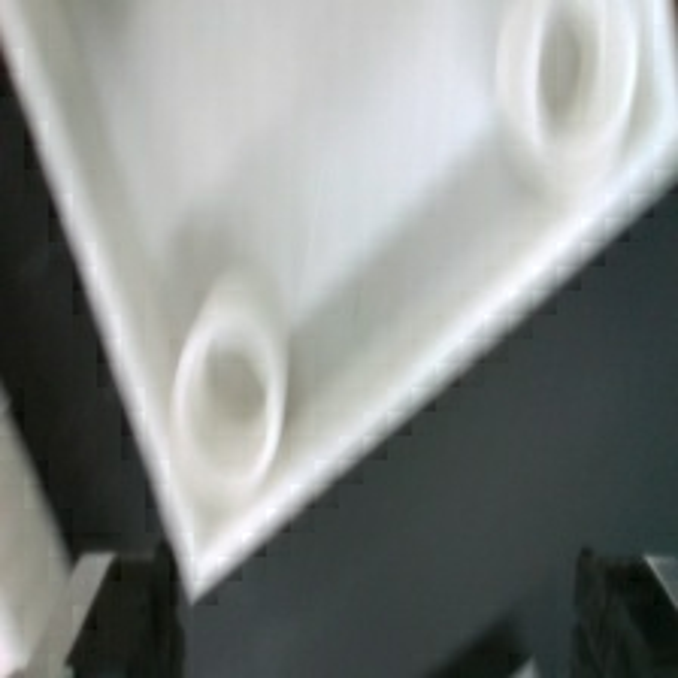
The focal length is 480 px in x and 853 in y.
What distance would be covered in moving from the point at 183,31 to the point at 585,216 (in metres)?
0.140

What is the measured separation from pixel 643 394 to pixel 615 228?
0.040 m

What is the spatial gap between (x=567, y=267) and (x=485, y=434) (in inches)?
1.78

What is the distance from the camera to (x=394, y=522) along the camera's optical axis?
0.187 m

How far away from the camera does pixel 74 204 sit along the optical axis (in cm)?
13.7

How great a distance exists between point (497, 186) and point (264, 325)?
0.085 m

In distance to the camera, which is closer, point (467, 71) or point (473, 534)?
point (467, 71)

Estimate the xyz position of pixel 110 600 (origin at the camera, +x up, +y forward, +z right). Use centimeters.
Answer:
(-2.3, 7.4, -3.6)

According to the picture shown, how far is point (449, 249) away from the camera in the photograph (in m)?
0.170

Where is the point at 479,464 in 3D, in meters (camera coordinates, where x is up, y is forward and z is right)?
(-0.029, 0.185, 0.053)

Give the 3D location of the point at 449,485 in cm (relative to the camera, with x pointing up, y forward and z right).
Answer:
(-3.3, 18.6, 4.1)

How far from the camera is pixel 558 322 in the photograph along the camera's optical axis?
0.177 metres

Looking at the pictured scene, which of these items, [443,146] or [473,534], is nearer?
[443,146]

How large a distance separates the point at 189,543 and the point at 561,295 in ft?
0.451

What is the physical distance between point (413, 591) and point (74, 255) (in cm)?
14.4

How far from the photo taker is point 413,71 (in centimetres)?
16.0

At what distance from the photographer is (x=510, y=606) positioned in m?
0.196

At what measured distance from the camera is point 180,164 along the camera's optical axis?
6.34 inches

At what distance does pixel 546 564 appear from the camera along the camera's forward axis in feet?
0.635

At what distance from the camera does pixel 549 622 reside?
19.8cm

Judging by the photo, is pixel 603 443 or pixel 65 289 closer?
pixel 65 289
